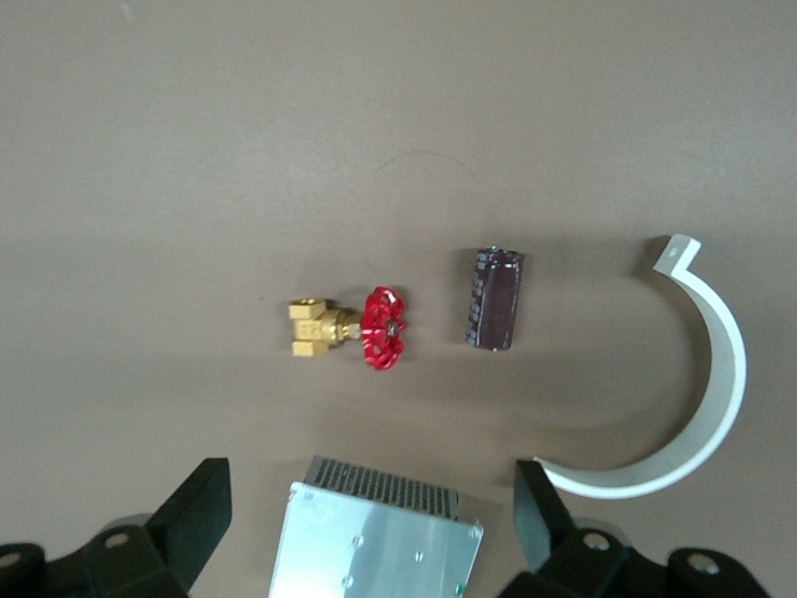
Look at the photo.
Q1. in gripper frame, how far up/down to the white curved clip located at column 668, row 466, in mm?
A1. Down by 60 millimeters.

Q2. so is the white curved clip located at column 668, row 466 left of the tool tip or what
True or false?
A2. False.

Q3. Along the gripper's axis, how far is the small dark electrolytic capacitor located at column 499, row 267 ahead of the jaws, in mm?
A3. 137 millimeters.

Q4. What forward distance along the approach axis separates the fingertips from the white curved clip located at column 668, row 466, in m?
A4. 0.152 meters.

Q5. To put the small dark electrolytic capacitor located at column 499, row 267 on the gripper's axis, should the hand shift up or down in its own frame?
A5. Up.

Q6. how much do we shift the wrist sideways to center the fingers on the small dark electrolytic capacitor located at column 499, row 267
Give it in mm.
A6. Right by 69 millimeters.

